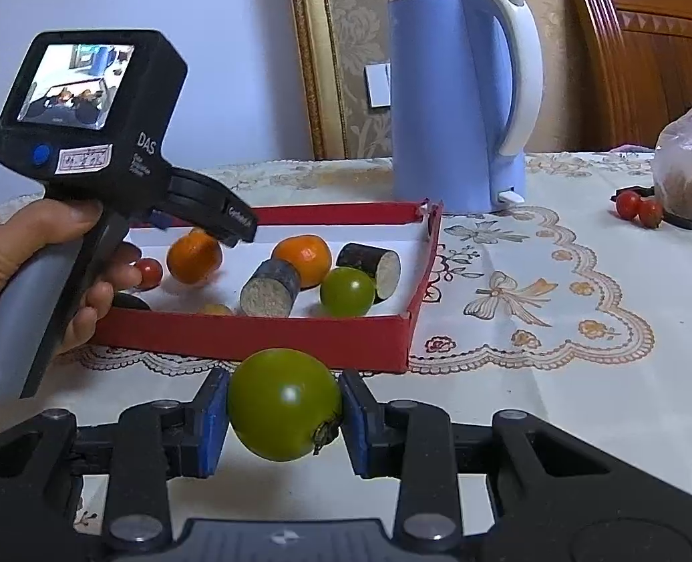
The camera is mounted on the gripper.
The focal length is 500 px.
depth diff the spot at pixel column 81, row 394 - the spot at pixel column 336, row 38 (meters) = -0.67
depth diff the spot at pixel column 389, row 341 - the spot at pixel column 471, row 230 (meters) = -0.19
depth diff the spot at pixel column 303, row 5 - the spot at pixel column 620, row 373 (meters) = 0.65
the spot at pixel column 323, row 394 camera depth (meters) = 0.12
